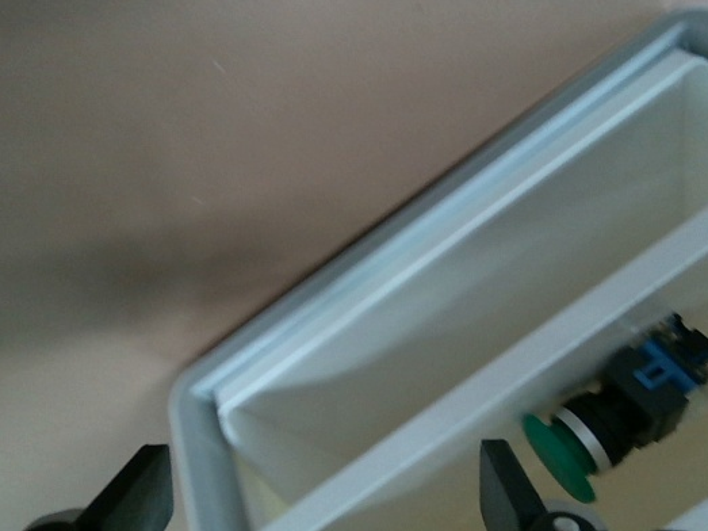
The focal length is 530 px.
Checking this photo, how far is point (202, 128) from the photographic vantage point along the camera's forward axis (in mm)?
172

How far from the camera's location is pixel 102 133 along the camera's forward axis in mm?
160

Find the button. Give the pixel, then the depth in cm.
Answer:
[628, 404], 18.5 cm

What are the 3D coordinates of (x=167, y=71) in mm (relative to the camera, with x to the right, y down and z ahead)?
(-56, -58, 155)

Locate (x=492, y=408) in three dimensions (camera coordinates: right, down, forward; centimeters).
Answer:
(4.6, 4.8, 17.5)

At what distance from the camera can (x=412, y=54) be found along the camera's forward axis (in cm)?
18.3

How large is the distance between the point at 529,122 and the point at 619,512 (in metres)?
0.209

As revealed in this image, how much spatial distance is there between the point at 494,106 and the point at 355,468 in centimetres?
15.0

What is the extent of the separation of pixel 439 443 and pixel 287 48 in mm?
138

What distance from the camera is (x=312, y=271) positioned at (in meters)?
0.237

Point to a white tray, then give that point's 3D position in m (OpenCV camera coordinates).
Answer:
[682, 291], at (0.115, 0.009, 0.180)

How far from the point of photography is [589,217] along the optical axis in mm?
226

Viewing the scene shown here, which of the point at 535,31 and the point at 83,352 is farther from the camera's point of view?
the point at 83,352

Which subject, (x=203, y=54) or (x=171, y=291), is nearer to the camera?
(x=203, y=54)

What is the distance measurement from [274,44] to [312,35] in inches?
0.49

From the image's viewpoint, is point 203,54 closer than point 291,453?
Yes

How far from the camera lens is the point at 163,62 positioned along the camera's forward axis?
0.153m

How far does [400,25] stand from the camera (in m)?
0.174

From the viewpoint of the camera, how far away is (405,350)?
24.1 cm
